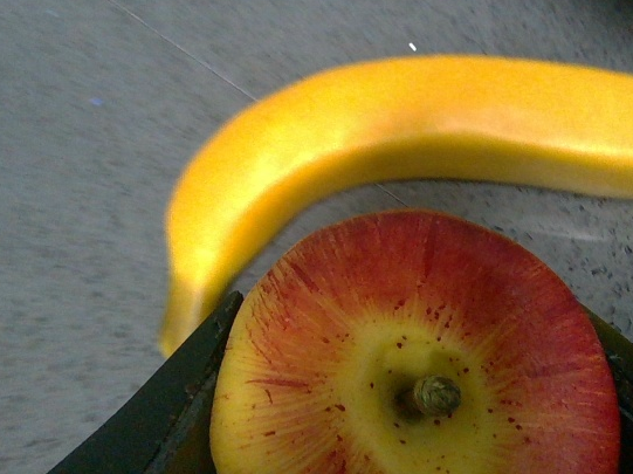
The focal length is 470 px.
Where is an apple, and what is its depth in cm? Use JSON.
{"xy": [408, 344], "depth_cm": 6.8}
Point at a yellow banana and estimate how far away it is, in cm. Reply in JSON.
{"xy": [577, 129], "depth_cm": 13.5}
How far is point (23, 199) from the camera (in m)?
0.205
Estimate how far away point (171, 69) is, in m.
0.223
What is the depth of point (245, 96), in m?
0.207
